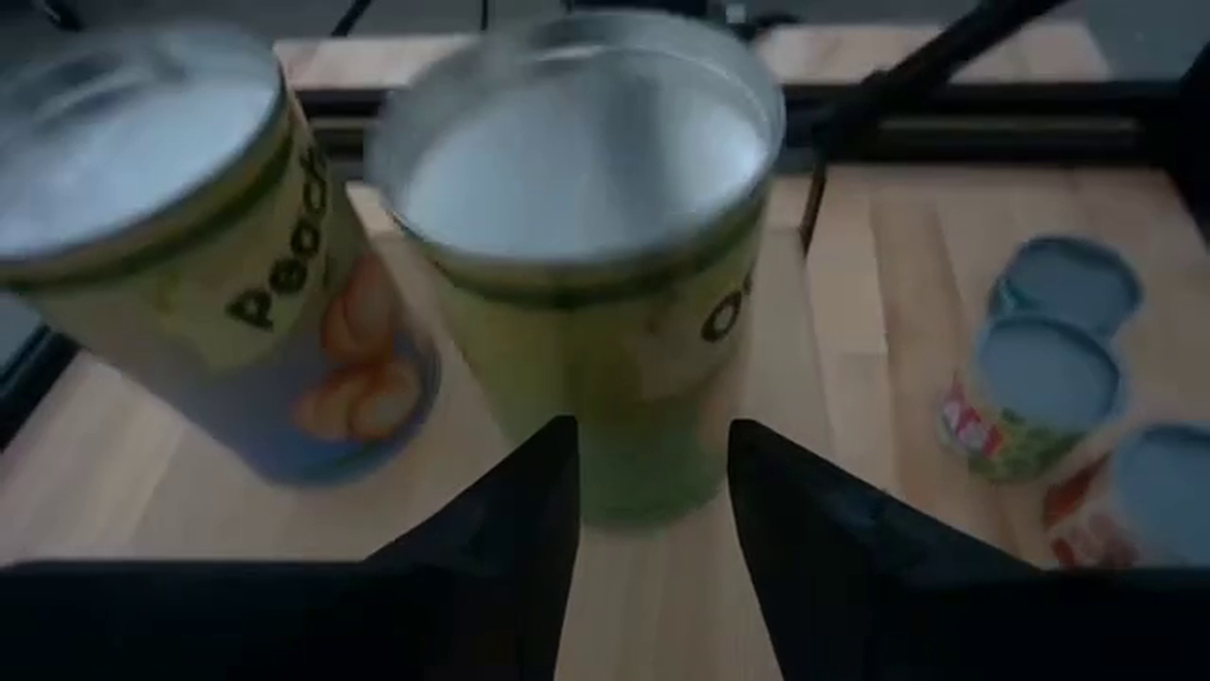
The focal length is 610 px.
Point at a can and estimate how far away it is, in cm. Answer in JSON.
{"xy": [186, 254], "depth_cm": 10.7}
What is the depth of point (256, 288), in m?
0.119
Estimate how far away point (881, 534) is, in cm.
6.6
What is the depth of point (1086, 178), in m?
0.417
